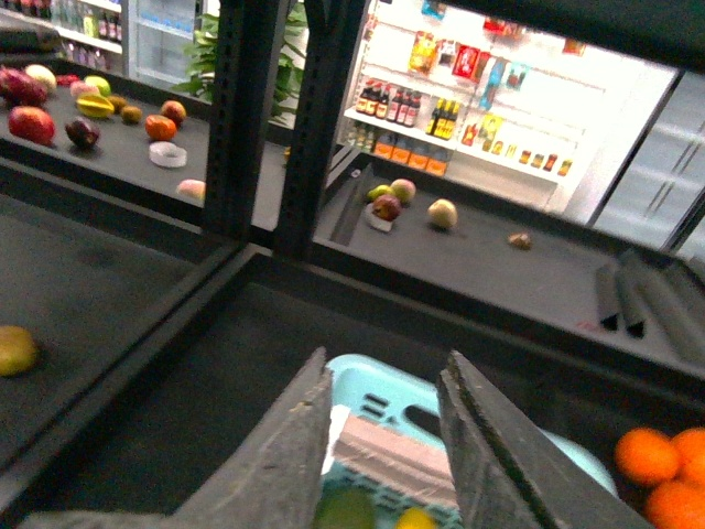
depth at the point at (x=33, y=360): 579 millimeters
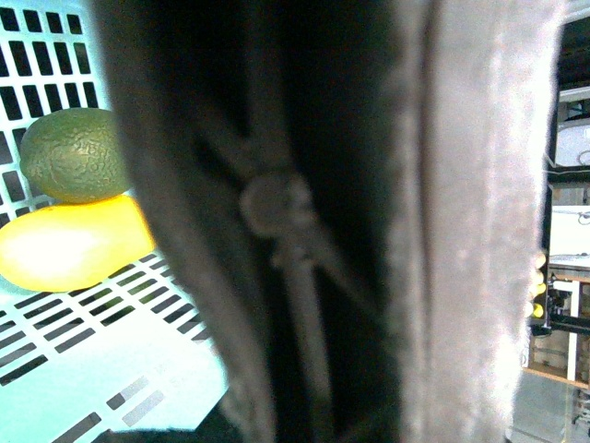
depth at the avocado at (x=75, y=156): 224 millimeters
